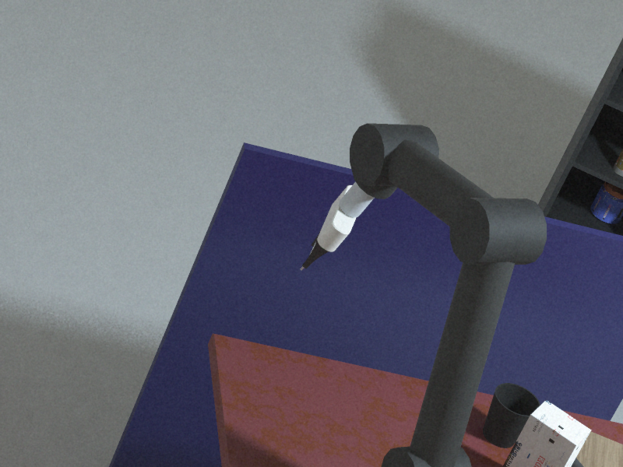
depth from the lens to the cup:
13ft.
